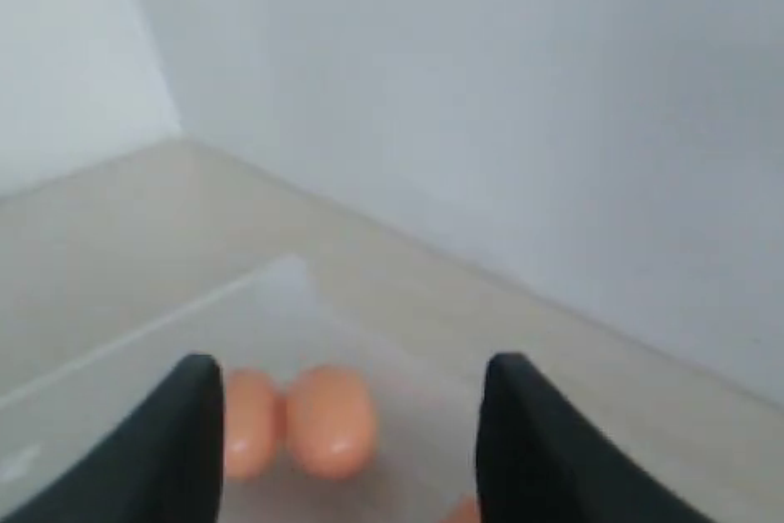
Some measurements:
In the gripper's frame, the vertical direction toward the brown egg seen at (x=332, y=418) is down.
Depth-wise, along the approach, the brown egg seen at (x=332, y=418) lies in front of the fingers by 21.0 centimeters.
